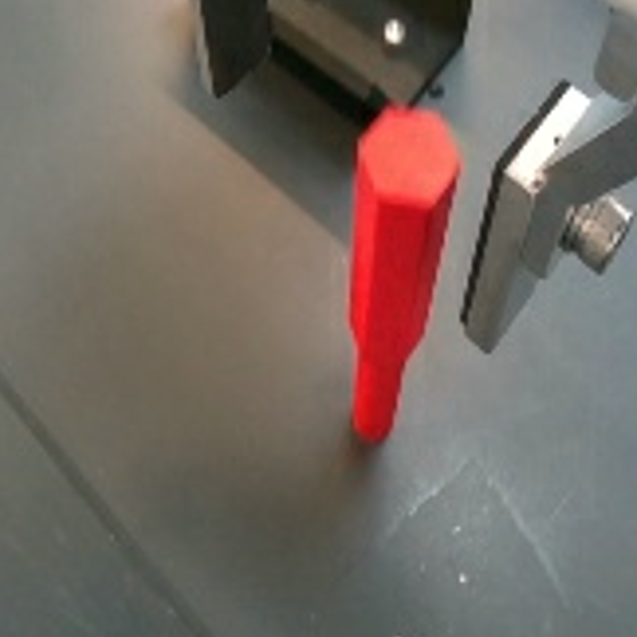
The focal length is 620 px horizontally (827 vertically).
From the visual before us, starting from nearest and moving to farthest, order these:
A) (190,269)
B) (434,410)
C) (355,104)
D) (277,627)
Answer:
1. (277,627)
2. (434,410)
3. (190,269)
4. (355,104)

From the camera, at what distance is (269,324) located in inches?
9.22

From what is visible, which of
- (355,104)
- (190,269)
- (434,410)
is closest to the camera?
(434,410)

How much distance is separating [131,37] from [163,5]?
0.074 ft

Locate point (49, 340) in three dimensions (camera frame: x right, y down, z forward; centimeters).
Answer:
(-10.1, 0.6, 23.0)

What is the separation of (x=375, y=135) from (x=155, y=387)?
122mm

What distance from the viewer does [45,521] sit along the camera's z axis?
182 mm

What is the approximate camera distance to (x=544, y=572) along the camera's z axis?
198 millimetres

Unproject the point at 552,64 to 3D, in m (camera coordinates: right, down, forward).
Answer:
(0.114, -0.093, 0.295)

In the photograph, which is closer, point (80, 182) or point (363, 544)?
point (363, 544)

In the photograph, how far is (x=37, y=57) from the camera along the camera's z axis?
11.50 inches

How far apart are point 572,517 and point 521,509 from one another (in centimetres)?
1.7

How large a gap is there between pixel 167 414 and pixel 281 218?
0.254ft

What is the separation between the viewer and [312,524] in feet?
0.67

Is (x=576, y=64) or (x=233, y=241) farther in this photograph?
(x=576, y=64)

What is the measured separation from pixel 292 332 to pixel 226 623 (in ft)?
0.27

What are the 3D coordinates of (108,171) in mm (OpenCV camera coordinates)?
(-91, -48, 264)

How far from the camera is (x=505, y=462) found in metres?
0.21

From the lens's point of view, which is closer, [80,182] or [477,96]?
[80,182]

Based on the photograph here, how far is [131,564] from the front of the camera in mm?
187

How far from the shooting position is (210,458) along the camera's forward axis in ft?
0.70

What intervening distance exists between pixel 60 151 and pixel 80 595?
0.16 metres

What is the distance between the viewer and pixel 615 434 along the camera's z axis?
21.8 cm
